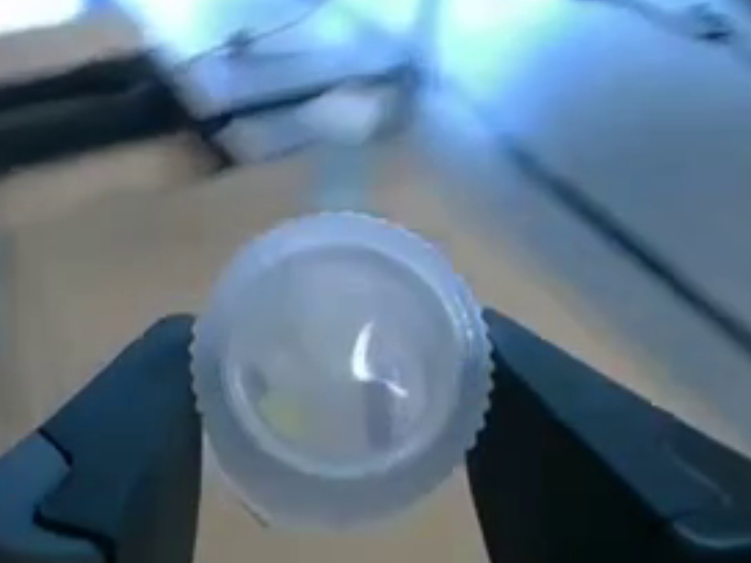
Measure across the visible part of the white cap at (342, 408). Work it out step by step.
Physical size ≈ 3.4 cm
Endpoints: (342, 213), (342, 525)
Size in pixels = 525 - 213 = 312 px
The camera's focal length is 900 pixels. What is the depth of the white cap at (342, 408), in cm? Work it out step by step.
Depth = focal length * physical size / size in pixels = 900 * 3.4 / 312 = 9.8 cm
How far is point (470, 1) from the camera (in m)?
2.79
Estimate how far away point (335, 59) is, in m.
2.44
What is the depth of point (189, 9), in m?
2.58
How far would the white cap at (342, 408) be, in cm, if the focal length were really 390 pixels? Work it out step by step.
Depth = focal length * physical size / size in pixels = 390 * 3.4 / 312 = 4.2 cm
